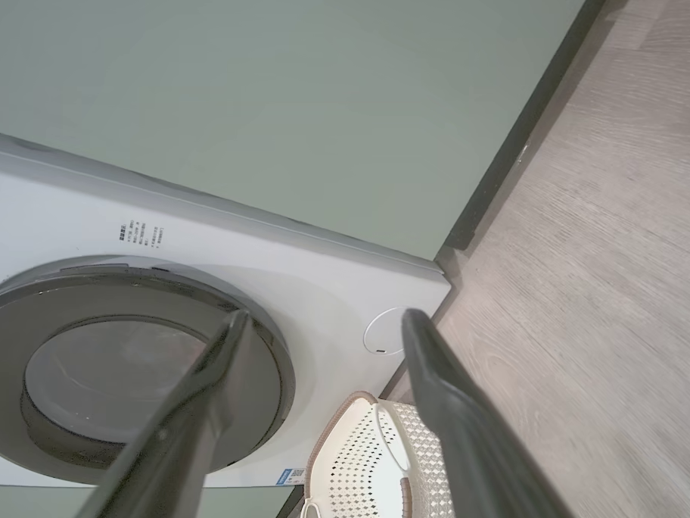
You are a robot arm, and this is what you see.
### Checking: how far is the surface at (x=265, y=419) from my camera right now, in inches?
Its depth is about 25.5 in.

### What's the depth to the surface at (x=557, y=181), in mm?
Somewhere near 591 mm.

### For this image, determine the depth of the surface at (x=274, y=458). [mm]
Depth: 784 mm.

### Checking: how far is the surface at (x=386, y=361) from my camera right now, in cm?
72.8 cm.

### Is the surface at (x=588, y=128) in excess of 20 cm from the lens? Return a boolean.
true

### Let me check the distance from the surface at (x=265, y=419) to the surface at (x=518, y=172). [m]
Roughly 0.623 m.

